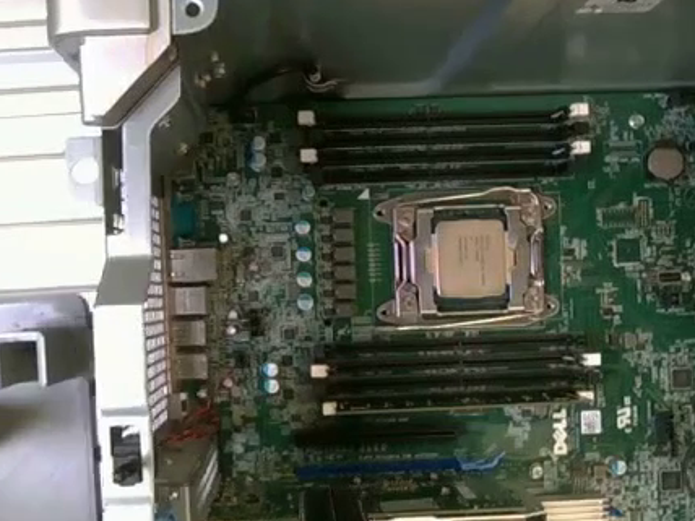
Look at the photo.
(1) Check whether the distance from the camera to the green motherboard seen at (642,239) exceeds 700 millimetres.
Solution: no
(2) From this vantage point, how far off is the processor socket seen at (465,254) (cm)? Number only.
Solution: 35.9
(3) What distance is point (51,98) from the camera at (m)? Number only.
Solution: 0.372
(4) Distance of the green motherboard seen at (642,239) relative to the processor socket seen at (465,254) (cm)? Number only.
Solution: 10.2
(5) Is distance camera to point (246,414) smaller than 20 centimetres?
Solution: no
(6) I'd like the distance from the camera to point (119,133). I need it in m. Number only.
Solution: 0.221
